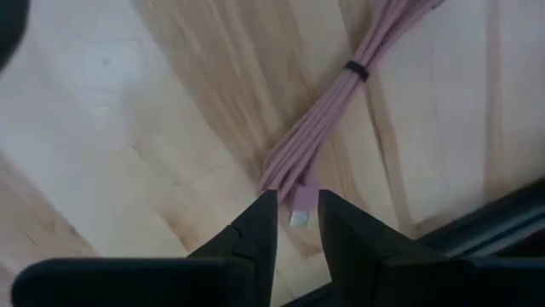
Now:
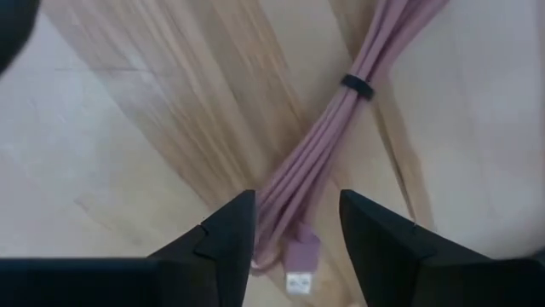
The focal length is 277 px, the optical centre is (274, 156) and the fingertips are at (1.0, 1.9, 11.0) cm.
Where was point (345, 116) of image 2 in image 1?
[346, 94]
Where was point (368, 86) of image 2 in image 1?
[366, 71]
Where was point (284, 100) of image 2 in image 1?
[299, 75]
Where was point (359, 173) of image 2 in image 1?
[350, 137]
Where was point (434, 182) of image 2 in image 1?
[405, 149]
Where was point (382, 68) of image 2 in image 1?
[378, 58]
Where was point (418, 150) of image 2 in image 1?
[395, 125]
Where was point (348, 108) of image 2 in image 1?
[350, 88]
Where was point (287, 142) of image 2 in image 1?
[298, 107]
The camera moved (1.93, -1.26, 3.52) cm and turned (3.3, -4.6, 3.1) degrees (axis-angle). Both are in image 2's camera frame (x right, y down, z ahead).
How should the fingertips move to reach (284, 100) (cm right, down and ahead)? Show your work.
Same point in image 1: (299, 75)
Lens distortion: small
With the camera's turn undone = (299, 75) rotated by (-3.3, 4.6, -3.1) degrees = (317, 90)
Shift in x = 317 − 284 = 33 px
Pixels from centre = 317 − 274 = 43 px
Depth = (focal length × move right − pixels from centre × move ahead) ÷ shift = (277 × 1.93 − 43 × 3.52) ÷ 33 = (534.61 − 151.36) ÷ 33 = 383.25 ÷ 33 = 11.6 cm
Right of the camera = (x − centre x) × depth ÷ focal length = (284 − 274) × 11.6 ÷ 277 = 0.4 cm
Down from the camera = (y − centre y) × depth ÷ focal length = (100 − 156) × 11.6 ÷ 277 = -2.3 cm
From the fingertips = (right, down, depth) − fingertips = (0.4, -2.3, 11.6) − (1.0, 1.9, 11.0) = (-0.6, -4.2, 0.6) cm
Would the fingertips close on that exact spot? no
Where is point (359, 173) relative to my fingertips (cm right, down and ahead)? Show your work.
Same point in image 1: (350, 137)
Lens distortion: small
With the camera's turn undone = (350, 137) rotated by (-3.3, 4.6, -3.1) degrees = (374, 148)
Shift in y = 148 − 173 = -25 px
Pixels from centre = 148 − 156 = -8 px
Depth = (focal length × move down − pixels from centre × move ahead) ÷ shift = (277 × (-1.26) − (-8) × 3.52) ÷ (-25) = (-349.02 − (-28.16)) ÷ (-25) = -320.86 ÷ (-25) = 12.8 cm
Right of the camera = (x − centre x) × depth ÷ focal length = (359 − 274) × 12.8 ÷ 277 = 3.9 cm
Down from the camera = (y − centre y) × depth ÷ focal length = (173 − 156) × 12.8 ÷ 277 = 0.8 cm
From the fingertips = (right, down, depth) − fingertips = (3.9, 0.8, 12.8) − (1.0, 1.9, 11.0) = (2.9, -1.1, 1.8) cm
Would the fingertips close on that exact spot? no
